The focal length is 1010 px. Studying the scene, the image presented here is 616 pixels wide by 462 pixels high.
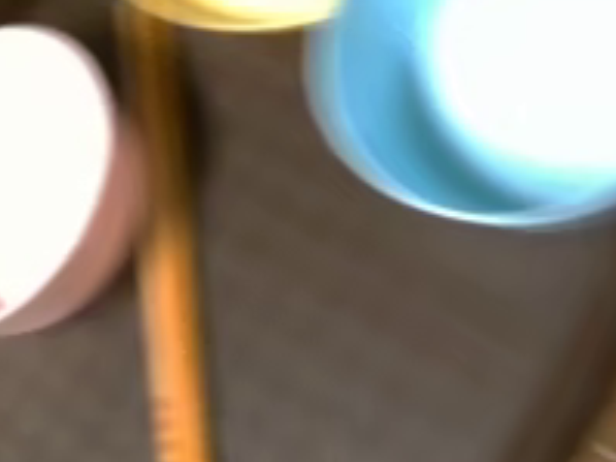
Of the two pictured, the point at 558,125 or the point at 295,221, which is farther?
the point at 295,221

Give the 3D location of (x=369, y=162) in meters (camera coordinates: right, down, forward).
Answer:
(0.018, -0.020, 0.299)

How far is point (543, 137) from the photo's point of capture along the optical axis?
0.326m

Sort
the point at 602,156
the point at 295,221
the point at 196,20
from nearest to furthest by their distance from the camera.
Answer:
1. the point at 602,156
2. the point at 295,221
3. the point at 196,20

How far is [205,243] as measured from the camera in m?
0.365

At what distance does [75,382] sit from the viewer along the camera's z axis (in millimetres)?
368

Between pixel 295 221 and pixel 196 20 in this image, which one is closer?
pixel 295 221

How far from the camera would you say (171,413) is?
1.137ft

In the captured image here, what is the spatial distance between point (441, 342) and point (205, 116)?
12.7 centimetres

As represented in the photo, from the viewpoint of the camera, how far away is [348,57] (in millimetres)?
314

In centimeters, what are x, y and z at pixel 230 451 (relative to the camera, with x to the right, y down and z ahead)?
(-2.6, 7.2, 33.7)

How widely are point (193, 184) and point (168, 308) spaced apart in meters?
0.048

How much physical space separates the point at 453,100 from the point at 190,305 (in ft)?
0.379

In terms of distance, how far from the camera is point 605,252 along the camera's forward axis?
12.16 inches

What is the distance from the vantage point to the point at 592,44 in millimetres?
324

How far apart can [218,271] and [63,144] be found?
0.091 metres

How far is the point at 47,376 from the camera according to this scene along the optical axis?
374 mm

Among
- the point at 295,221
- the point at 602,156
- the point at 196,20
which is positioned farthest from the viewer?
the point at 196,20

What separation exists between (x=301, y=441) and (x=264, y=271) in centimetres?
6.0

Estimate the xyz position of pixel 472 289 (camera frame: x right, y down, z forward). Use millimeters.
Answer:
(50, 18, 321)

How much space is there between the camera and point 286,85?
14.64 inches

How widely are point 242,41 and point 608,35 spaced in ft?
0.446
